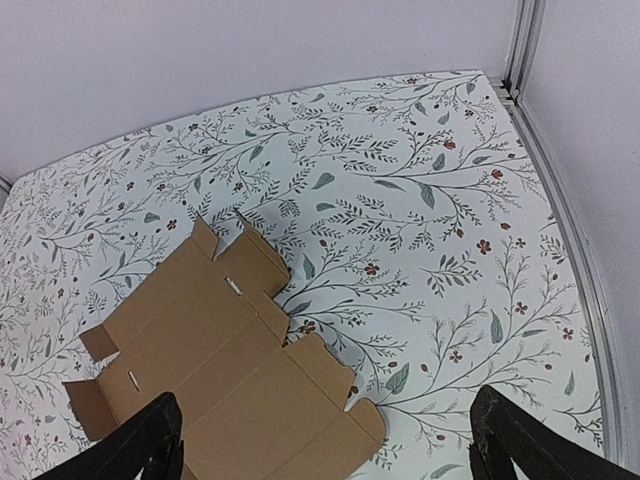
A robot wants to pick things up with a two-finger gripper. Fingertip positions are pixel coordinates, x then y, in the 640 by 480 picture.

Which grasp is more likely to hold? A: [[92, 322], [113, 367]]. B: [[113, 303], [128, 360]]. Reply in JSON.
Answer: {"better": "A", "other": "misses"}

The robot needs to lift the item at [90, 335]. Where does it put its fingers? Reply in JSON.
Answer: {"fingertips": [[95, 318], [108, 372]]}

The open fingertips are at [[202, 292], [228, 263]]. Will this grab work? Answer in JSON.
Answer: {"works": false, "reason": "misses"}

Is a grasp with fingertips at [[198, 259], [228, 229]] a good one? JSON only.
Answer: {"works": true}

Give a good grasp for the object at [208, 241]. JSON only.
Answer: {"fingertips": [[195, 253], [220, 225]]}

